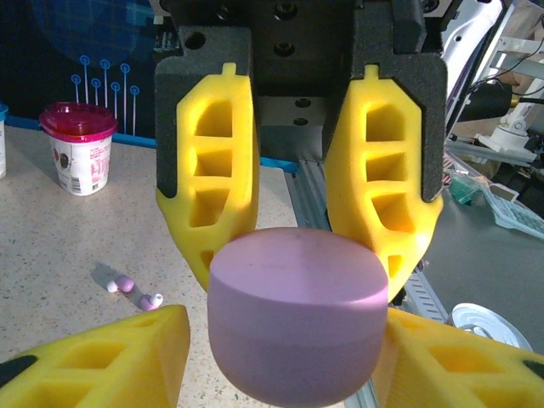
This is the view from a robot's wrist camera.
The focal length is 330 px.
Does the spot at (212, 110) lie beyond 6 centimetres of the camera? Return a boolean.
true

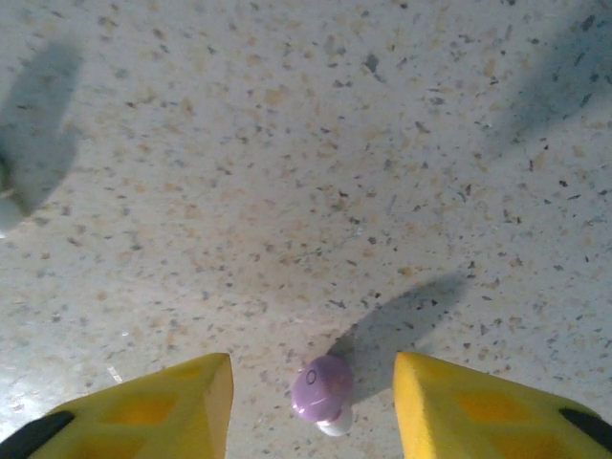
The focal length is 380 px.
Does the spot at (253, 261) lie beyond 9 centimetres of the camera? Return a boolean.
true

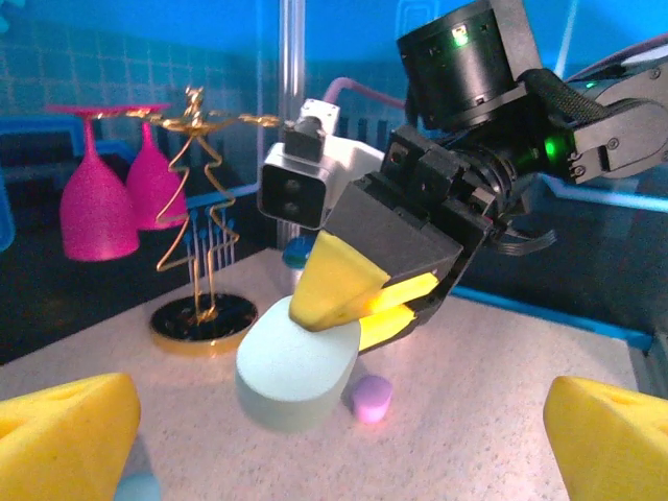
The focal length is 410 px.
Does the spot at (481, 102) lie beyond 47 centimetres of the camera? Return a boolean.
false

